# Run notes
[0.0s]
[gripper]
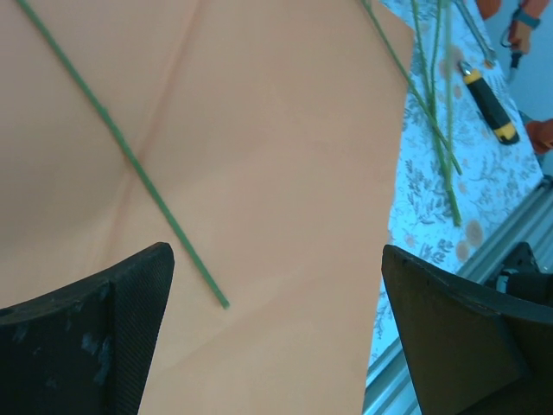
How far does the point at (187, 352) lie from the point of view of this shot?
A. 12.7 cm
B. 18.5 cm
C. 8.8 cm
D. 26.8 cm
D
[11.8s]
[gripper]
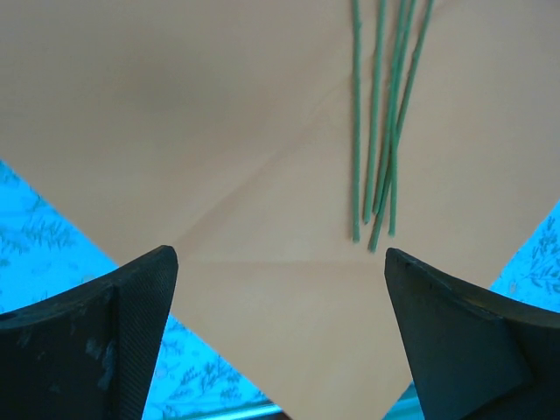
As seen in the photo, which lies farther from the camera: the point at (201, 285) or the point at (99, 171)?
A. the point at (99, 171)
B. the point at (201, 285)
B
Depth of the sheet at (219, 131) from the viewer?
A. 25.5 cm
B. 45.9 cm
A
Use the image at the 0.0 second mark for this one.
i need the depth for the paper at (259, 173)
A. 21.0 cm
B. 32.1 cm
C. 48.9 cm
B
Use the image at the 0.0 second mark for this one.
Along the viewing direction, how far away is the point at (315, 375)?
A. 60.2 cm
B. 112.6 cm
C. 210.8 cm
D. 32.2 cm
D
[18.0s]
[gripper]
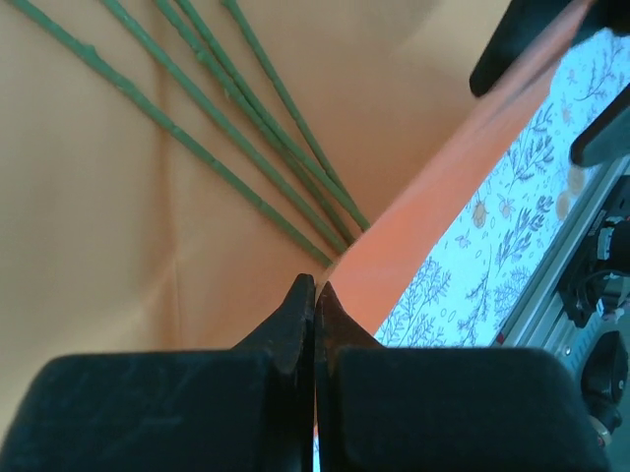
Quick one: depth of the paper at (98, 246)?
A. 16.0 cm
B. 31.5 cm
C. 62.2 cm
A
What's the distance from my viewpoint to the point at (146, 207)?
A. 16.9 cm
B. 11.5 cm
A
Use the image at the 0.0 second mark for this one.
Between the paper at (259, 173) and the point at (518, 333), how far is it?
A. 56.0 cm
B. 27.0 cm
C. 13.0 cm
B
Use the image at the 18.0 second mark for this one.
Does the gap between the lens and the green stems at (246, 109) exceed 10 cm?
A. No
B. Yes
B
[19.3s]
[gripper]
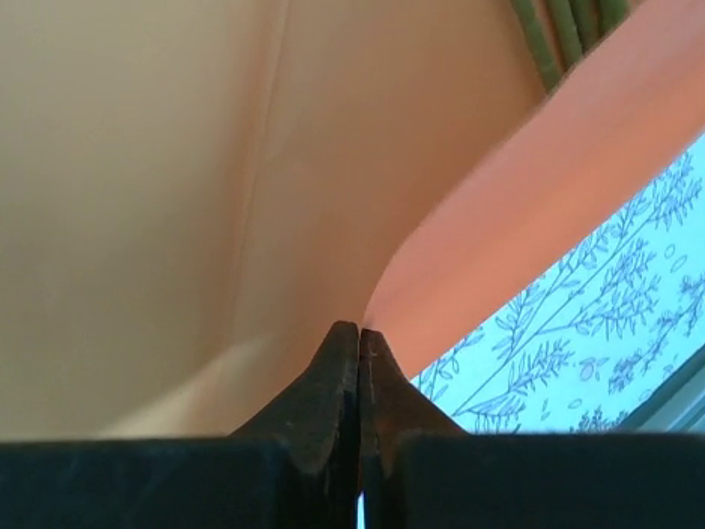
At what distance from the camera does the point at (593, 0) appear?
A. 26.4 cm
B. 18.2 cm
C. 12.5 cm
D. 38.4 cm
B
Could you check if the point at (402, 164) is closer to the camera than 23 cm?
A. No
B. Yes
B
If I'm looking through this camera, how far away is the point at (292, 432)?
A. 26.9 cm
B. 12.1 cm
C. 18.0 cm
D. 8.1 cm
D
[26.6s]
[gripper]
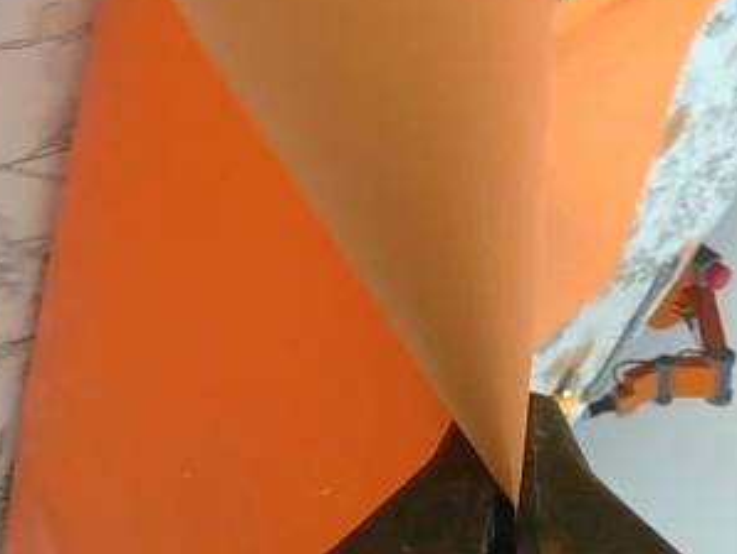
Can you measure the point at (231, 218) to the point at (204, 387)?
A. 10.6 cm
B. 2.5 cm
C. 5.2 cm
C
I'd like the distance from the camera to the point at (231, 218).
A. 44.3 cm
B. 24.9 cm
B
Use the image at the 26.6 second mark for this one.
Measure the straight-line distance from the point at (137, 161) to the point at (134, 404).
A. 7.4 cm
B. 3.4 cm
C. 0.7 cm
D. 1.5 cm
A
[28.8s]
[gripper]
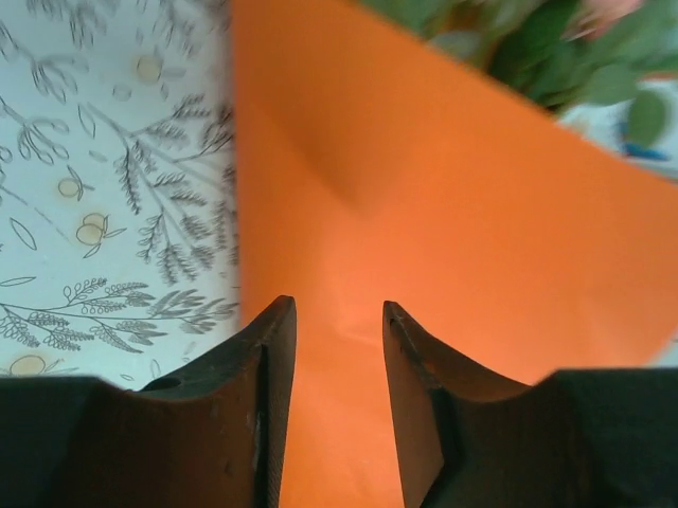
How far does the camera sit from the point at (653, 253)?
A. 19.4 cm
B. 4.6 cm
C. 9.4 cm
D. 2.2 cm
A
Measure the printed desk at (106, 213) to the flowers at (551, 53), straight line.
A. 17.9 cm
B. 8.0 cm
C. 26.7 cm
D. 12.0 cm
C
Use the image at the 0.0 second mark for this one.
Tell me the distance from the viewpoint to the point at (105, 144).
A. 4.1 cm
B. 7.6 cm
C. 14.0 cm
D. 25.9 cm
D
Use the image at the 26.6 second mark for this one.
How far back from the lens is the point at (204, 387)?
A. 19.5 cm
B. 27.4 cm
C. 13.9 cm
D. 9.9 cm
B
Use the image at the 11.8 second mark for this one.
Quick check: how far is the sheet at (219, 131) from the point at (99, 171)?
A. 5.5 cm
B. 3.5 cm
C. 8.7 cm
C
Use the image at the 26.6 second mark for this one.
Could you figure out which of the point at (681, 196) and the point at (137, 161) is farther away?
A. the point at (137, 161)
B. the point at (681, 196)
B
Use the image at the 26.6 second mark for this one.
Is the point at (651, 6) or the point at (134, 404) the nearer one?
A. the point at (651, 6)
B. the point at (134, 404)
B
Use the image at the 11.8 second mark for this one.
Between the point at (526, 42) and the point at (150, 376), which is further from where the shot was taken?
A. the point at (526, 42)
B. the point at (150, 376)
A
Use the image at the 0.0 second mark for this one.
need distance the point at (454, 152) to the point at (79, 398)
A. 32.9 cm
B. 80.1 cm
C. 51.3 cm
C
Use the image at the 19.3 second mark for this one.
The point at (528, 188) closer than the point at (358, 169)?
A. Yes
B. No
B
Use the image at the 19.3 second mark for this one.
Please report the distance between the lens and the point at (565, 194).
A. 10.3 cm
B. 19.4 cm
B
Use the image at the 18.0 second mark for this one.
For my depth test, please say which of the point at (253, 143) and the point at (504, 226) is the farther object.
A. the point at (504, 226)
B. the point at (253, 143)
A
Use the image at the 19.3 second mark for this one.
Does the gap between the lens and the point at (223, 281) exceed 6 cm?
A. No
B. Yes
B
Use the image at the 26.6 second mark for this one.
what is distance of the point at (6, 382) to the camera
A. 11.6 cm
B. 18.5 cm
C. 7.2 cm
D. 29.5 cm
D
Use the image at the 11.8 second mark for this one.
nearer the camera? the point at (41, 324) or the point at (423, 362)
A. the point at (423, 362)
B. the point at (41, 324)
B
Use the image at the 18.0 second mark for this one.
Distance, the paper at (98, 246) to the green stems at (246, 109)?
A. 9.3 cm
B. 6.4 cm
A
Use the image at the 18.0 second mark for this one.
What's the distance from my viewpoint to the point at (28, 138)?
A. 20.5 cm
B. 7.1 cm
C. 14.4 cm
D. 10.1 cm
C
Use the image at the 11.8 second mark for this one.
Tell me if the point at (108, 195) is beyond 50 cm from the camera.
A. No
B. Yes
A
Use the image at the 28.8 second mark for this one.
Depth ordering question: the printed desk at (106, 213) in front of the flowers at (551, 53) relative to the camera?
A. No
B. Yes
B
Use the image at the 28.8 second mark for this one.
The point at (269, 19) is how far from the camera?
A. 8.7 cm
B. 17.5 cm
B
